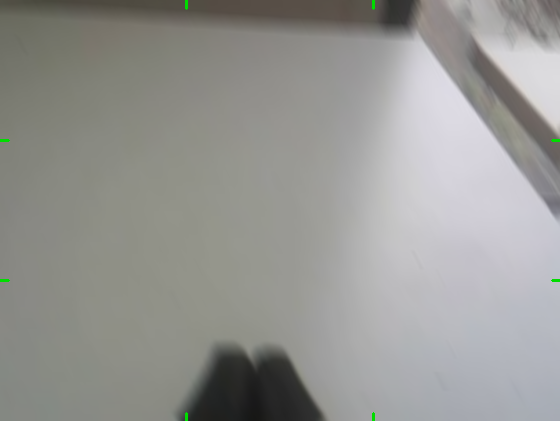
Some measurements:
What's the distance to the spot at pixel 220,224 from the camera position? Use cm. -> 40.6 centimeters
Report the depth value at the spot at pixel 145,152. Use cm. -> 46.6 centimeters
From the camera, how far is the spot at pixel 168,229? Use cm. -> 39.6 centimeters
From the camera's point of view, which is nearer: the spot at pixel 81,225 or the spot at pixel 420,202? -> the spot at pixel 81,225
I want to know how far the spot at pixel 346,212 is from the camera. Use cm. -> 43.2 centimeters
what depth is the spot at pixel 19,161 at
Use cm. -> 43.6 centimeters
